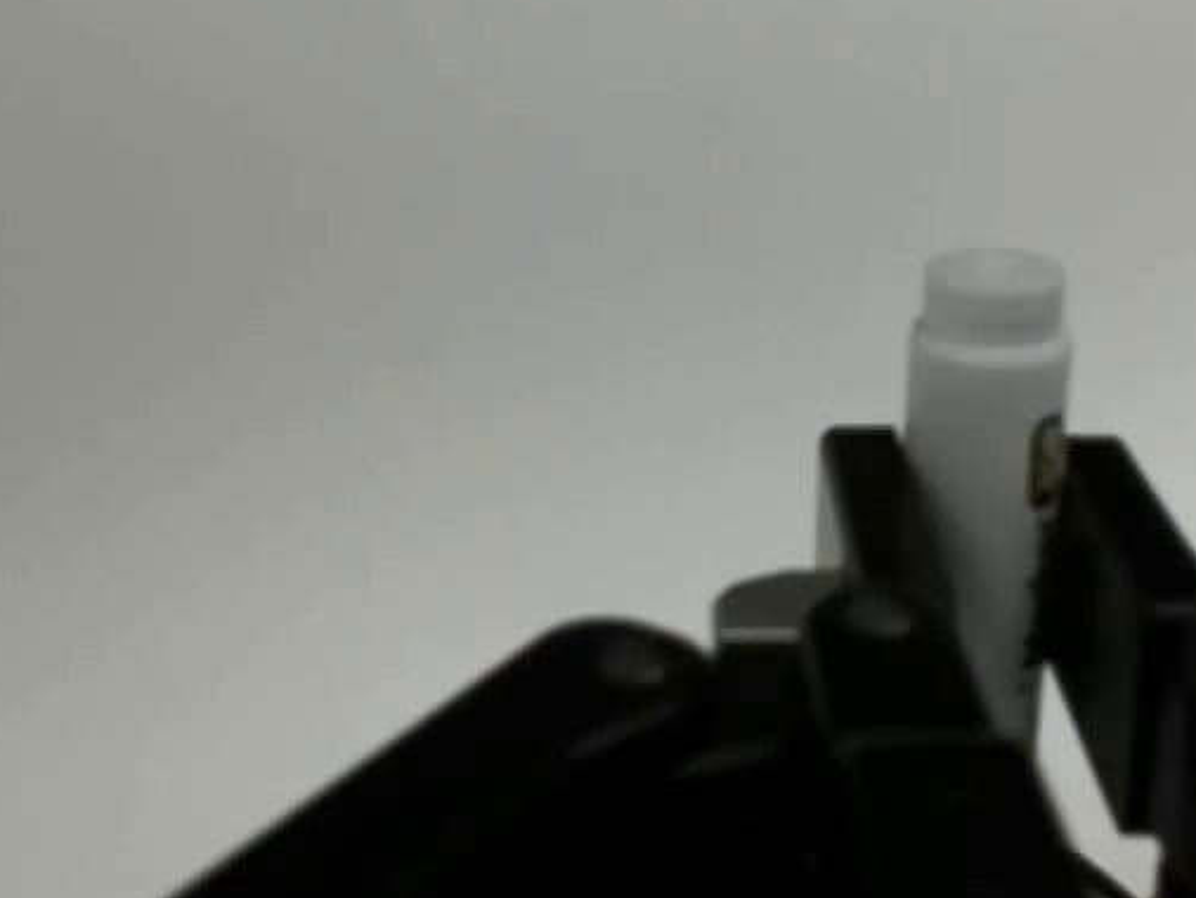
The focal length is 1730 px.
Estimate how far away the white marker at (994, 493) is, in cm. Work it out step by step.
Actual span ≈ 1.2 cm
Edge pixels: (920, 487), (1056, 498)
Span in pixels = sqrt((1056 - 920)^2 + (498 - 487)^2) = 136 px
Distance = focal length * actual span / span in pixels = 1730 * 1.2 / 136 = 15.3 cm
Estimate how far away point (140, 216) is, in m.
0.334
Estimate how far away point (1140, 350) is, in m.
0.371
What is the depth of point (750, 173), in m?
0.373
